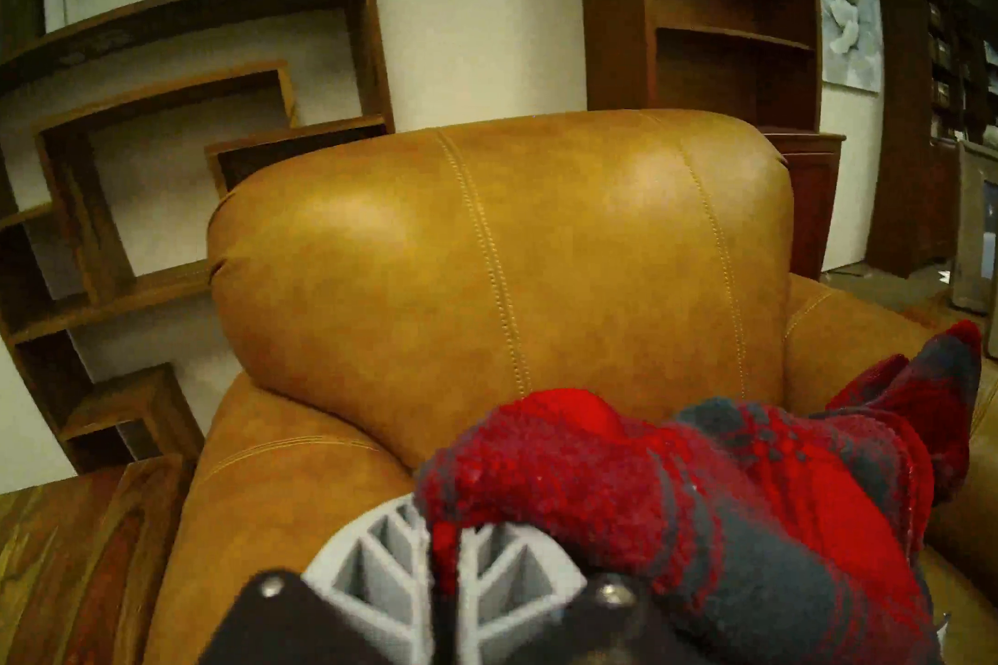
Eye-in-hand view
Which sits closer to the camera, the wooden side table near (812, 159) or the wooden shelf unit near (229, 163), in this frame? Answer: wooden shelf unit
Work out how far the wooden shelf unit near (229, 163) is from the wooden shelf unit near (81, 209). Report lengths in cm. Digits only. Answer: 39.4
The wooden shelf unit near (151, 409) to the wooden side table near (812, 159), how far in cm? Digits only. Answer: 229.2
